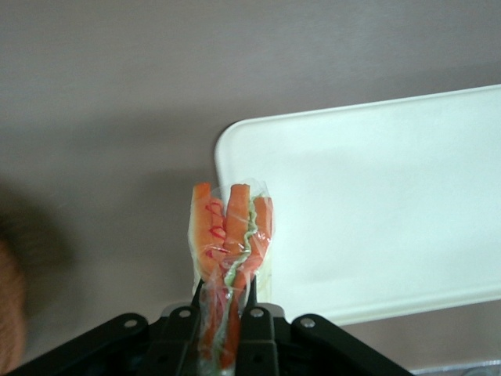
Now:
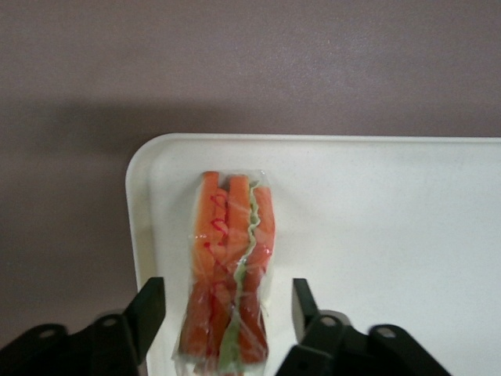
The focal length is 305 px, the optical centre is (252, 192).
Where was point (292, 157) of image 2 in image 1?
[320, 125]
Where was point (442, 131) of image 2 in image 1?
[423, 91]
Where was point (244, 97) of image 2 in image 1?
[284, 89]
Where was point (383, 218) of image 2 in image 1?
[389, 158]
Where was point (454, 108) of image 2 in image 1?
[429, 73]
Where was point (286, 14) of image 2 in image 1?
[305, 30]
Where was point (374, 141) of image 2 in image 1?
[375, 105]
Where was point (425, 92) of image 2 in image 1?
[406, 66]
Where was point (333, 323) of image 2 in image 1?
on the gripper
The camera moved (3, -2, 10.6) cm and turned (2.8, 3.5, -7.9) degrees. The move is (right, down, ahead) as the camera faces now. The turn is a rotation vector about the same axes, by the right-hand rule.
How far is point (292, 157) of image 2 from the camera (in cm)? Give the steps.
Same point in image 1: (320, 125)
Lens distortion: small
Corrected for the turn = (320, 125) rotated by (-2.8, -3.5, 7.9) degrees = (308, 150)
Parallax in x = 308 − 292 = 16 px
Pixels from centre = 308 − 252 = 56 px
Depth = (focal length × move right − pixels from centre × move ahead) ÷ parallax = (305 × 3 − 56 × 10.6) ÷ 16 = (915 − 593.6) ÷ 16 = 321.4 ÷ 16 = 20.1 cm
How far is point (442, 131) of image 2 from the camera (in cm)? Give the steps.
Same point in image 1: (423, 91)
Lens distortion: small
Corrected for the turn = (423, 91) rotated by (-2.8, -3.5, 7.9) degrees = (408, 132)
Parallax in x = 408 − 442 = -34 px
Pixels from centre = 408 − 252 = 156 px
Depth = (focal length × move right − pixels from centre × move ahead) ÷ parallax = (305 × 3 − 156 × 10.6) ÷ (-34) = (915 − 1653.6) ÷ (-34) = -738.6 ÷ (-34) = 21.7 cm
